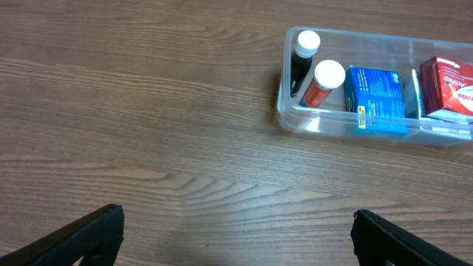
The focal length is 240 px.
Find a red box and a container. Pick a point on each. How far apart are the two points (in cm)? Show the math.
Red box: pixel (446, 73), depth ≈ 34.2 cm
Container: pixel (358, 49), depth ≈ 36.2 cm
Difference in the image plane ≈ 12.3 cm
Depth difference = 36.2 - 34.2 = 2.0 cm
Distance = sqrt(difference in the image plane^2 + depth difference^2) = sqrt(12.3^2 + 2.0^2) = 12.5 cm
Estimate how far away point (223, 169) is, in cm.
36.8
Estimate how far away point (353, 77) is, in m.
0.390
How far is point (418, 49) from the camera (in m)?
0.348
